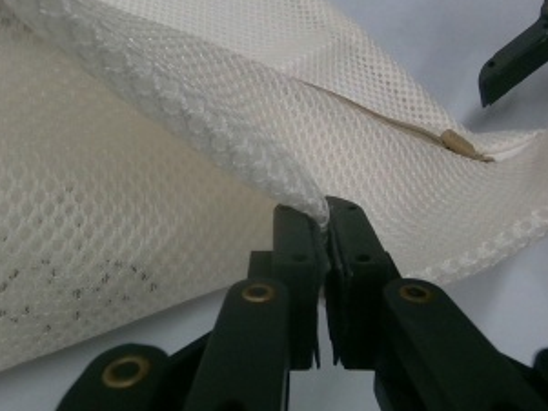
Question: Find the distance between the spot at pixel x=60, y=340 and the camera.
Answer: 123 millimetres

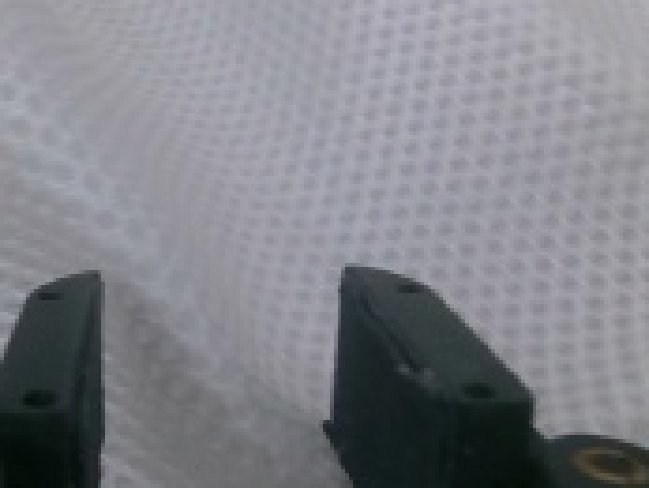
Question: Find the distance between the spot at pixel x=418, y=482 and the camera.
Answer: 81 millimetres

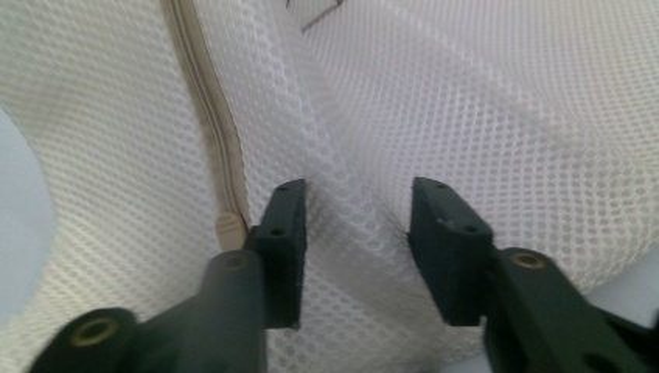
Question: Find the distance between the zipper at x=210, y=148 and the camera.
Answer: 116 millimetres

